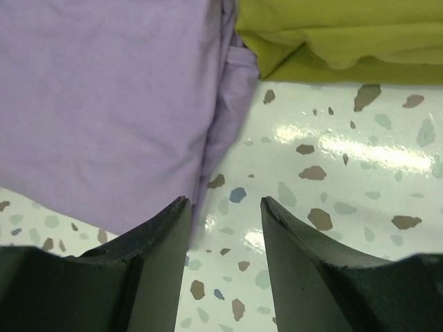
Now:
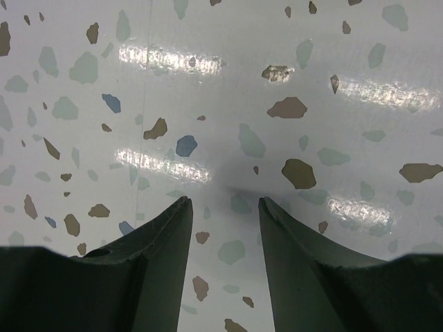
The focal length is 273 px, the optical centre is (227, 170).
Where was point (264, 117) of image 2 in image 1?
[296, 178]
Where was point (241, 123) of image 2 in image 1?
[279, 181]
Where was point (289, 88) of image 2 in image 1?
[314, 160]
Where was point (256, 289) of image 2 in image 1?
hidden
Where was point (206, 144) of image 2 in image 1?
[253, 194]
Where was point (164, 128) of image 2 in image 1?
[222, 181]
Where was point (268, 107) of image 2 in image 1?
[299, 171]
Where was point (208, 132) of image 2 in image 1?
[255, 186]
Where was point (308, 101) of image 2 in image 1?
[327, 169]
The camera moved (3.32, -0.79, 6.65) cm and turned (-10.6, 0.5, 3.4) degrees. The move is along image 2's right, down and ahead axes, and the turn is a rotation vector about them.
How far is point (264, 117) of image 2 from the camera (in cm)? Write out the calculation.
Match in image 1: (296, 178)
Lens distortion: small
Corrected for the turn = (296, 178) rotated by (10.6, -0.5, -3.4) degrees = (293, 123)
Disparity in x = 293 - 264 = 29 px
Pixels from centre = 293 - 227 = 66 px
Depth = (focal length * move right - pixels from centre * move ahead) / disparity = (273 * 3.32 - 66 * 6.65) / 29 = (906.36 - 438.9) / 29 = 467.46 / 29 = 16.1 cm
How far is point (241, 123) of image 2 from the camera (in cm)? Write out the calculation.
Match in image 1: (279, 181)
Lens distortion: small
Corrected for the turn = (279, 181) rotated by (10.6, -0.5, -3.4) degrees = (276, 127)
Disparity in x = 276 - 241 = 35 px
Pixels from centre = 276 - 227 = 49 px
Depth = (focal length * move right - pixels from centre * move ahead) / disparity = (273 * 3.32 - 49 * 6.65) / 35 = (906.36 - 325.85) / 35 = 580.51 / 35 = 16.6 cm
